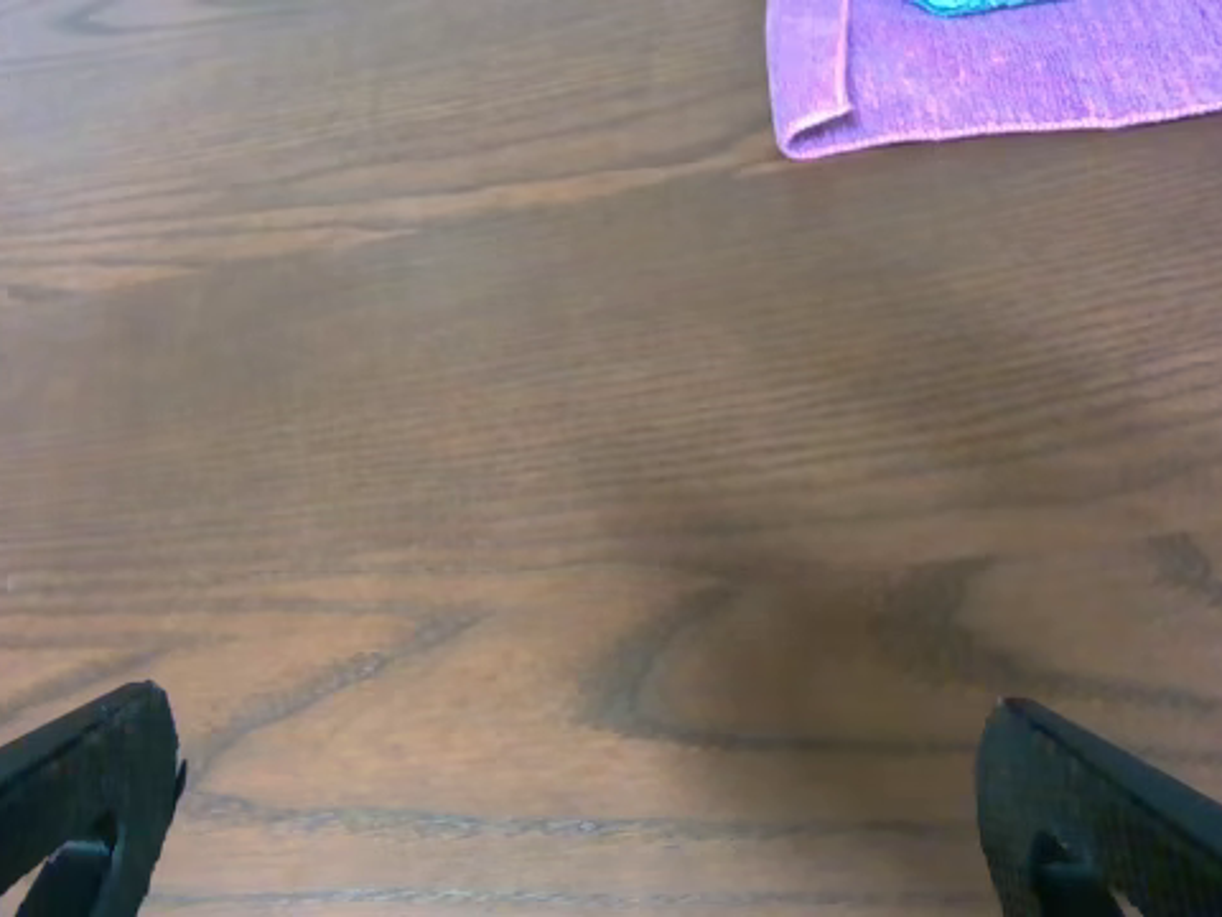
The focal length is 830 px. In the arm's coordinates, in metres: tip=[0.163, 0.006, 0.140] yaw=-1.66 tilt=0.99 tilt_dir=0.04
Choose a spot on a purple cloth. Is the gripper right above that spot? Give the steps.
Purple cloth: at (892, 75)
Going straight down, the gripper lands at: (686, 873)
Offset right in the picture: about 0.110 m
Offset up in the picture: about 0.301 m
Picture right, in the arm's axes = (cos(yaw), sin(yaw)) = (cos(-1.66), sin(-1.66)) = (-0.089, -0.996)
Picture up, in the arm's axes = (-sin(yaw), cos(yaw)) = (0.996, -0.089)
Move = offset right * picture right + offset up * picture up = 0.110 * (-0.089, -0.996) + 0.301 * (0.996, -0.089) = (0.290, -0.136) m
New position = tip + move = (0.163, 0.006) + (0.290, -0.136) = (0.453, -0.130) m
Distance to move = sqrt(0.290^2 + (-0.136)^2) = 0.320 m
Lined up (within 0.02 m)? 0.320 >= 0.02, so no
